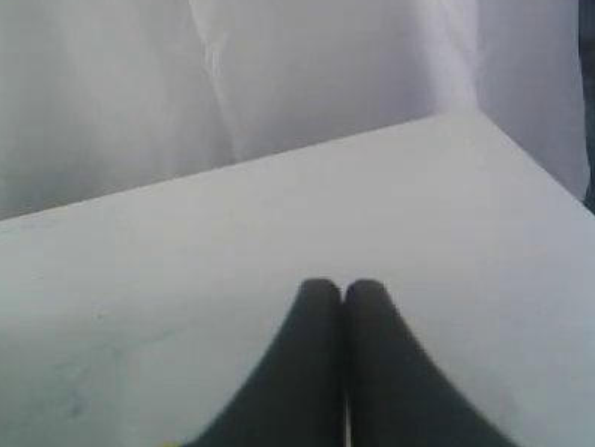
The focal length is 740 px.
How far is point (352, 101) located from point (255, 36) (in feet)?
0.453

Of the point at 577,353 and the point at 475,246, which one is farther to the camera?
the point at 475,246

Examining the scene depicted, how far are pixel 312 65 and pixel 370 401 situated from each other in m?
0.751

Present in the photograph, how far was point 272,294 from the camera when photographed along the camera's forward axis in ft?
1.847

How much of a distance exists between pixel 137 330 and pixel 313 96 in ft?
1.226

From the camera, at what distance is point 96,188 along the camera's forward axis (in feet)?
2.742

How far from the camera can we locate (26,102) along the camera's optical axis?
2.535 feet

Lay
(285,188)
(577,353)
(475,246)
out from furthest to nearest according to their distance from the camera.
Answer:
1. (285,188)
2. (475,246)
3. (577,353)

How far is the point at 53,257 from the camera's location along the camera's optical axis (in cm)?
68.5

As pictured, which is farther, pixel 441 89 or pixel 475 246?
pixel 441 89

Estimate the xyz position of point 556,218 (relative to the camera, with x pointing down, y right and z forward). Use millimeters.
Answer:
(-4, 202, 572)

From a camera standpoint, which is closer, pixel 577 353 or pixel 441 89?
pixel 577 353

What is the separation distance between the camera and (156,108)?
0.800 metres

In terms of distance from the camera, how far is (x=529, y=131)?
2.843 feet

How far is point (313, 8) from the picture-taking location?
776 mm

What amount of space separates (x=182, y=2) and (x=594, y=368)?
0.526m

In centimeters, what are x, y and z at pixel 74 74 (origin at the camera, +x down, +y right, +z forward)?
(-15.5, -23.1, 76.5)

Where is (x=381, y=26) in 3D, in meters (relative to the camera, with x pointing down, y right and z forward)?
(-0.219, 0.093, 0.800)

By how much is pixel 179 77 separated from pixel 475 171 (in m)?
0.332

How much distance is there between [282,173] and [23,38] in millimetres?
291

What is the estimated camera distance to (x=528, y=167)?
652mm

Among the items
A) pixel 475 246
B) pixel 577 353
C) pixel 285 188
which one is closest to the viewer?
pixel 577 353

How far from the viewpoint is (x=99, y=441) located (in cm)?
47.0
